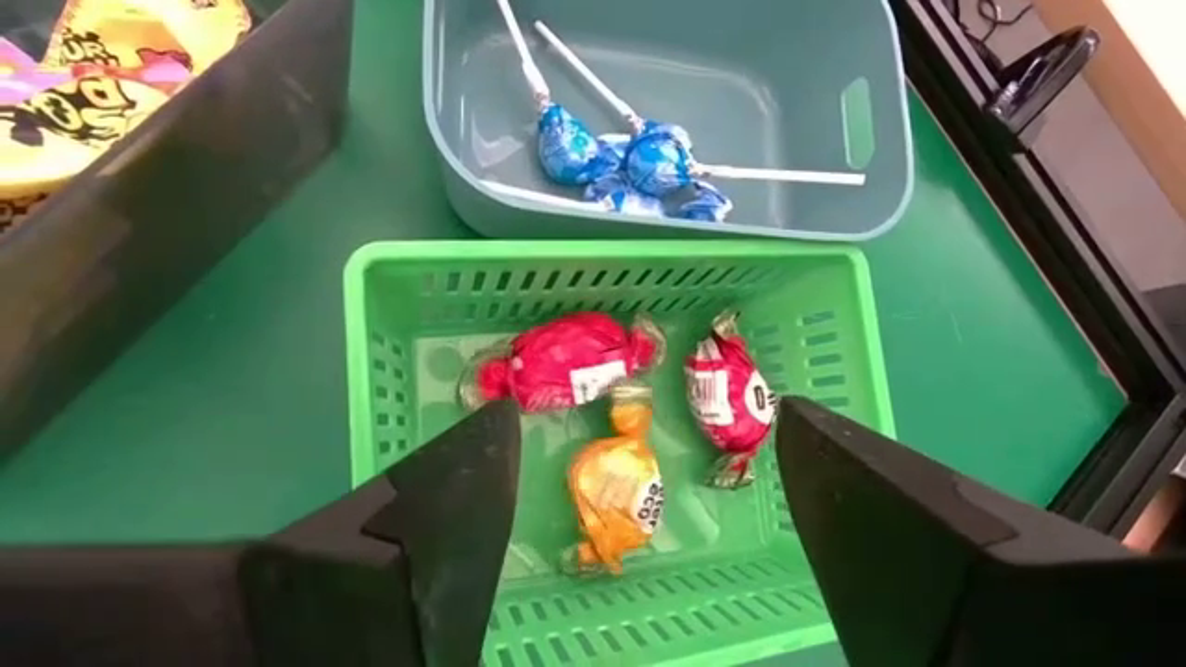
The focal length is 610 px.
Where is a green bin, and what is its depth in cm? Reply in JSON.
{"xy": [719, 532], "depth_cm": 21.3}
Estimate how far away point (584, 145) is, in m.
0.209
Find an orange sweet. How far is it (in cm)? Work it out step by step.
Location: (618, 491)
Opposite edges: (569, 485), (660, 474)
Size in pixels = √((660 - 569)² + (485 - 474)²) = 92 px
Real size ≈ 2.8 cm
Distance from the camera = focal length × real size / size in pixels = 610 × 2.8 / 92 = 18.6 cm
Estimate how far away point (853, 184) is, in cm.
21.1
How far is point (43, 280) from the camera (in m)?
0.114
